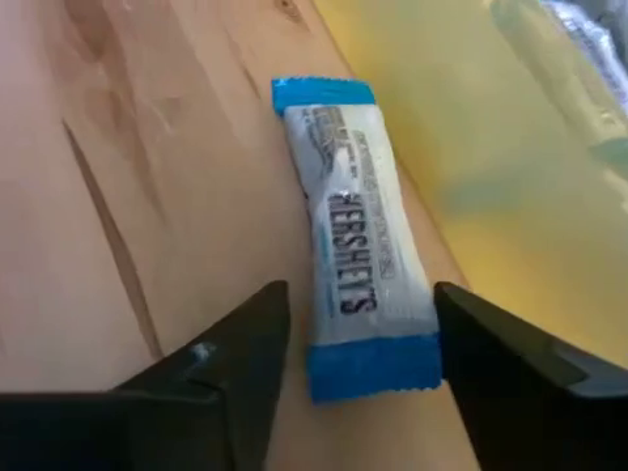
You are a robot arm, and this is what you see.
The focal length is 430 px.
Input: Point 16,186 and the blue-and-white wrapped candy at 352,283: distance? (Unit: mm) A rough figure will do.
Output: 86 millimeters
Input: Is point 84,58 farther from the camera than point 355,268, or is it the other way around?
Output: Point 84,58
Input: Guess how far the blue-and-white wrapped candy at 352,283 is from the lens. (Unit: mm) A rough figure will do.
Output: 102 millimeters
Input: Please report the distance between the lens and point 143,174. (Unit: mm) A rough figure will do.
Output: 116 millimeters
